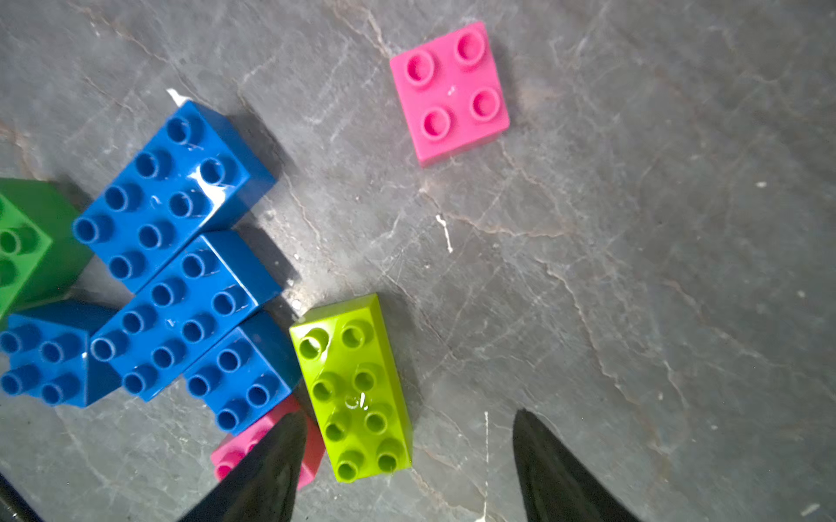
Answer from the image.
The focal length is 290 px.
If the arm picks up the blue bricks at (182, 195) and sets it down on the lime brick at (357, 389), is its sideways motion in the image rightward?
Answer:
Yes
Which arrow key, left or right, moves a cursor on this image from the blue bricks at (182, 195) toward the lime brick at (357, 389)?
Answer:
Right
